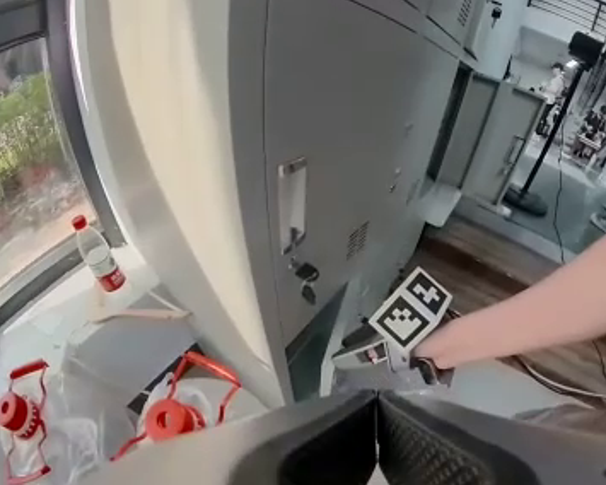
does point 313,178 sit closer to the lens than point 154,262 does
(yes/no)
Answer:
yes
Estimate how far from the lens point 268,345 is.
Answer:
36.0 centimetres
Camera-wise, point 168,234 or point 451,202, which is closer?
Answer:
point 168,234
